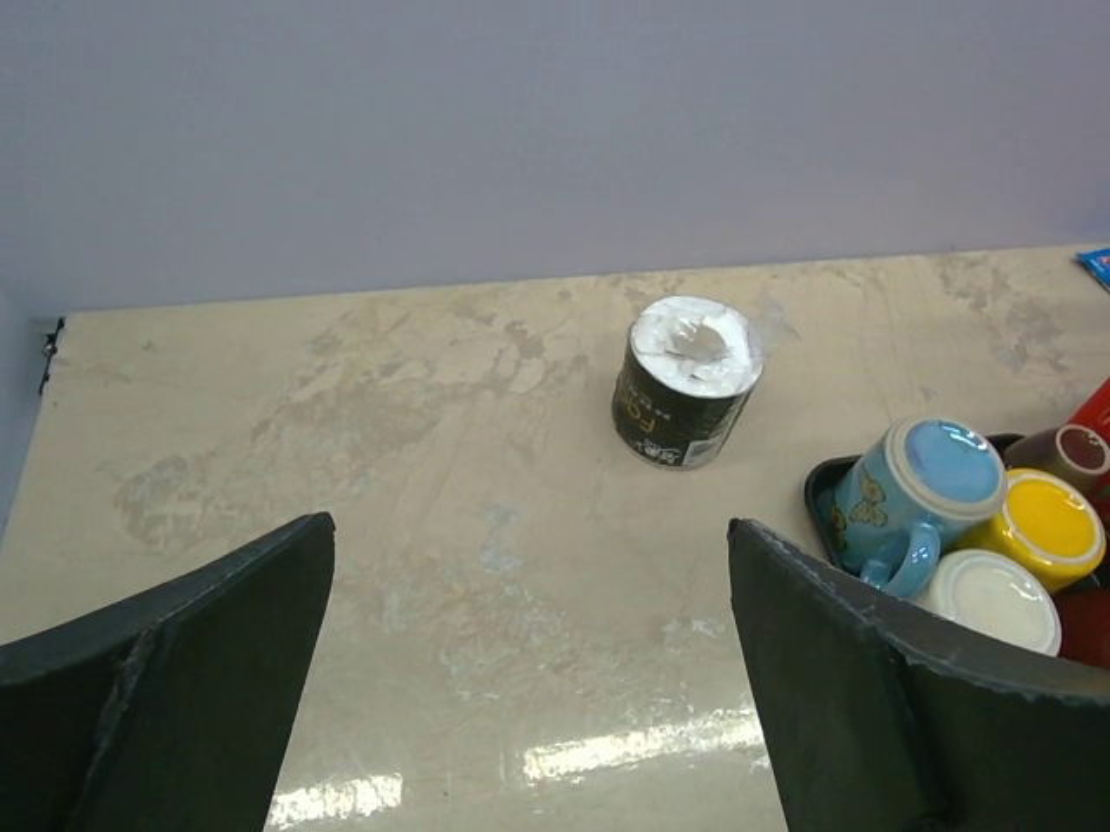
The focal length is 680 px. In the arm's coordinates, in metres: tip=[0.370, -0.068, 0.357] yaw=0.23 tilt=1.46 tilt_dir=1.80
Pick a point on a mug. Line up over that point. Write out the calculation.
Mug: pixel (930, 481)
Going straight down, the gripper lands at: (513, 772)
Offset right in the image ≈ 0.262 m
Offset up in the image ≈ 0.154 m
Image right, in the arm's axes = (cos(yaw), sin(yaw)) = (cos(0.23), sin(0.23)) = (0.974, 0.228)
Image up, in the arm's axes = (-sin(yaw), cos(yaw)) = (-0.228, 0.974)
Move = offset right * image right + offset up * image up = 0.262 * (0.974, 0.228) + 0.154 * (-0.228, 0.974) = (0.220, 0.210) m
Target = tip + move = (0.370, -0.068) + (0.220, 0.210) = (0.590, 0.142) m
Length of the move = sqrt(0.220^2 + 0.210^2) = 0.304 m
Lined up to begin with (within 0.02 m)? 0.304 >= 0.02, so no
